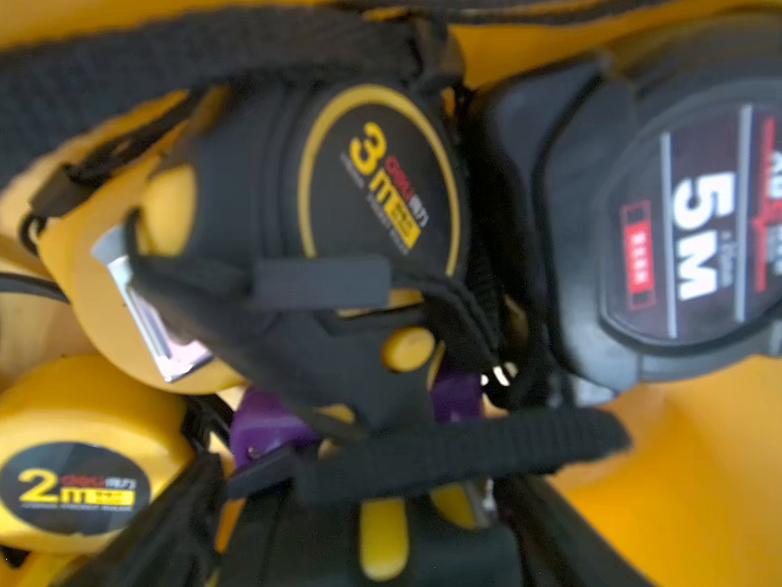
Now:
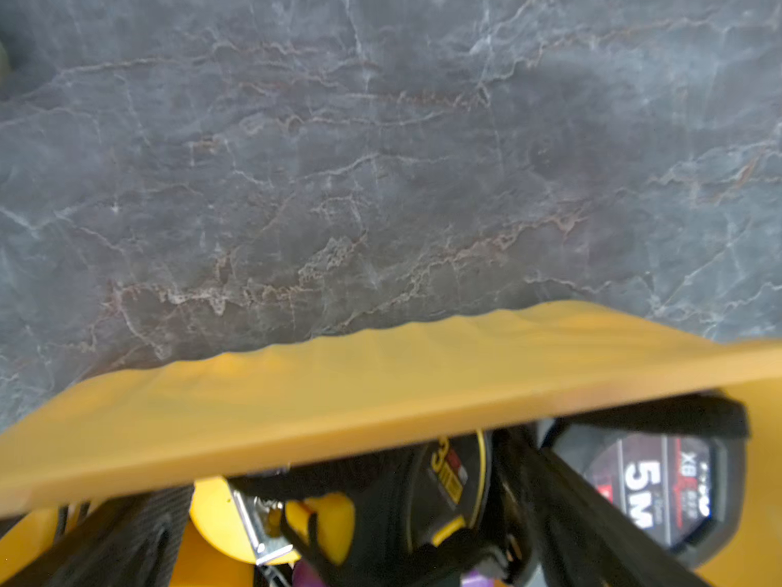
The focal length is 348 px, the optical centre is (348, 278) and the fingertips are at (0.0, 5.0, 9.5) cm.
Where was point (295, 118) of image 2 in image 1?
out of view
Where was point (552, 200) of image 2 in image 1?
out of view
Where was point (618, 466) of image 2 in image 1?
[662, 186]
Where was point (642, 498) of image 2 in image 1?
[700, 243]
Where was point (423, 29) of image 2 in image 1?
out of view
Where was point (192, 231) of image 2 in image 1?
out of view
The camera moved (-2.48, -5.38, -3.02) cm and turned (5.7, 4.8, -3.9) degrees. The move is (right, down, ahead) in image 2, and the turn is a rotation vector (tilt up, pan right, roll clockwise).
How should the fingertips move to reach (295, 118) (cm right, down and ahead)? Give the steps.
In image 1: out of view, so can't triangulate
Depth by eye ~ 10.5 cm
Right of the camera ~ -1.6 cm
Down from the camera ~ -4.5 cm
From the fingertips = (right, down, depth) - fingertips = (-1.6, -4.5, 10.5) - (0.0, 5.0, 9.5) = (-1.6, -9.5, 1.0) cm
Would closing now pinch that exact spot? no
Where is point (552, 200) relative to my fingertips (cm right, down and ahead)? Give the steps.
In image 1: out of view, so can't triangulate
Depth by eye ~ 11.9 cm
Right of the camera ~ 7.0 cm
Down from the camera ~ -2.5 cm
From the fingertips = (right, down, depth) - fingertips = (7.0, -2.5, 11.9) - (0.0, 5.0, 9.5) = (7.0, -7.5, 2.4) cm
Would closing now pinch that exact spot? no
